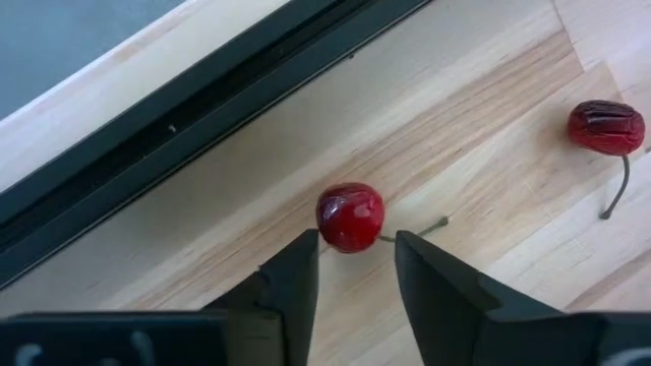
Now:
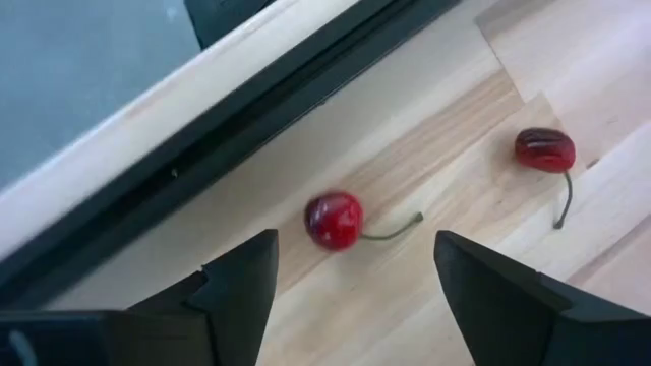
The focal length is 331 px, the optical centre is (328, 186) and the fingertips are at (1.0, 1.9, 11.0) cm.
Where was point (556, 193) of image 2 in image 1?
[609, 178]
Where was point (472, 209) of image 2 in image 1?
[511, 192]
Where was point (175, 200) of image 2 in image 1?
[168, 164]
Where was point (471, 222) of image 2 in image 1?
[509, 206]
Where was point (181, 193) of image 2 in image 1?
[176, 155]
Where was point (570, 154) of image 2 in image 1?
[639, 132]
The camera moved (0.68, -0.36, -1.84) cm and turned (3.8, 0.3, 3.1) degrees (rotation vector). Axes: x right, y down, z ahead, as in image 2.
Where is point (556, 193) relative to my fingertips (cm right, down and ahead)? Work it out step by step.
In image 1: (609, 178)
Lens distortion: small
With the camera's turn undone = (609, 178) rotated by (-3.8, -0.3, -3.1) degrees = (606, 185)
Parallax in x = 606 - 556 = 50 px
Pixels from centre = 606 - 328 = 278 px
Depth = (focal length * move right - pixels from centre * move ahead) / parallax = (331 * 0.68 - 278 * (-1.84)) / 50 = (225.08 - (-511.52)) / 50 = 736.6 / 50 = 14.7 cm
Right of the camera ~ 10.3 cm
Down from the camera ~ 0.3 cm
Offset = (right, down, depth) - fingertips = (10.3, 0.3, 14.7) - (1.0, 1.9, 11.0) = (9.3, -1.6, 3.7) cm
If I closed now, would that point be between the fingertips? no
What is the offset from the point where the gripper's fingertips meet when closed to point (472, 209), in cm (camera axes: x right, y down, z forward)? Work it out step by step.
In image 1: (511, 192)
Lens distortion: small
With the camera's turn undone = (511, 192) rotated by (-3.8, -0.3, -3.1) degrees = (510, 204)
Parallax in x = 510 - 472 = 38 px
Pixels from centre = 510 - 328 = 182 px
Depth = (focal length * move right - pixels from centre * move ahead) / parallax = (331 * 0.68 - 182 * (-1.84)) / 38 = (225.08 - (-334.88)) / 38 = 559.96 / 38 = 14.7 cm
Right of the camera = (x - centre x) * depth / focal length = (472 - 328) * 14.7 / 331 = 6.4 cm
Down from the camera = (y - centre y) * depth / focal length = (209 - 186) * 14.7 / 331 = 1.0 cm
Offset = (right, down, depth) - fingertips = (6.4, 1.0, 14.7) - (1.0, 1.9, 11.0) = (5.4, -0.9, 3.7) cm
If I closed now, would that point be between the fingertips? no
